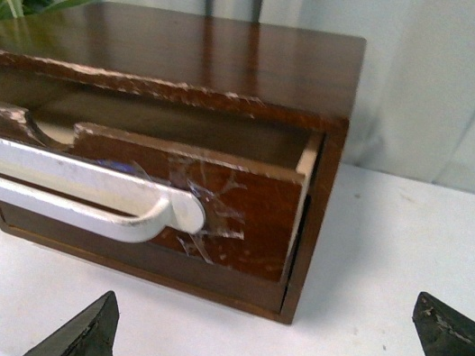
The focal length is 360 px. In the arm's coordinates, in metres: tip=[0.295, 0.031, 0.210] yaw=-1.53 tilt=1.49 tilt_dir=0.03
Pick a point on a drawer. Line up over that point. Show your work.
Drawer: pixel (248, 203)
Going straight down, the gripper lands: below the picture
Error right in the picture ≈ 0.003 m
Error up in the picture ≈ 0.103 m
Picture right, in the arm's axes = (cos(yaw), sin(yaw)) = (cos(-1.53), sin(-1.53)) = (0.041, -0.999)
Picture up, in the arm's axes = (-sin(yaw), cos(yaw)) = (0.999, 0.041)
Move = error right · picture right + error up · picture up = 0.003 · (0.041, -0.999) + 0.103 · (0.999, 0.041) = (0.103, 0.001) m
Target = tip + move = (0.295, 0.031) + (0.103, 0.001) = (0.398, 0.032) m
Distance to move = √(0.103² + 0.001²) = 0.103 m
Lined up before the move (within 0.02 m)? 0.103 ≥ 0.02, so no
